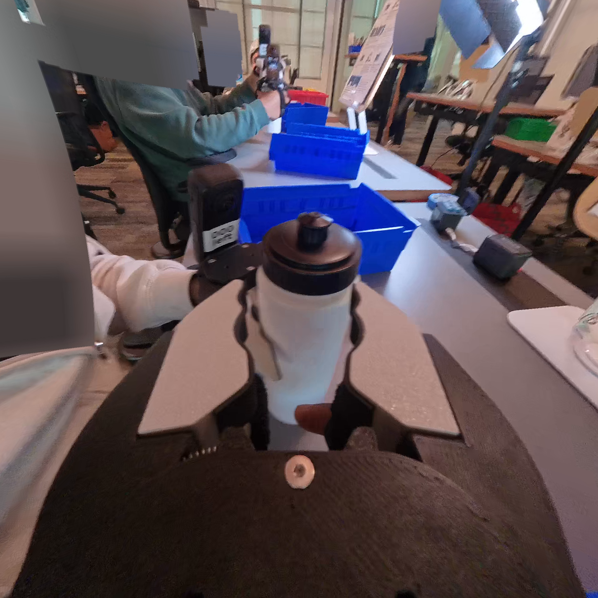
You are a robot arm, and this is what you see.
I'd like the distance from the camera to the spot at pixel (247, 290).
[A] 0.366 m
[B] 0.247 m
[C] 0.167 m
B
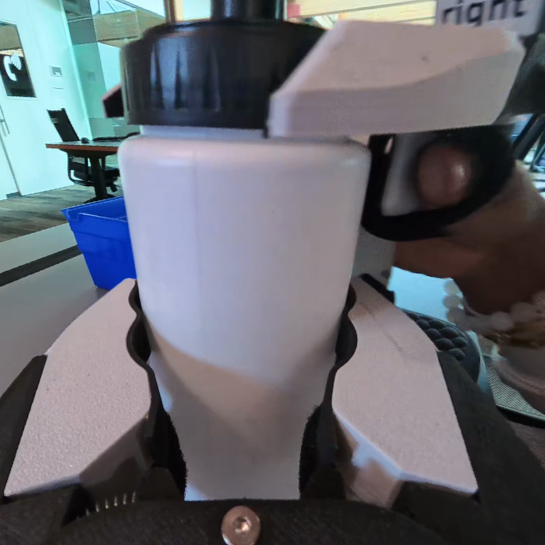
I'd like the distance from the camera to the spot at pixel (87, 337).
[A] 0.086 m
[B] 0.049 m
A
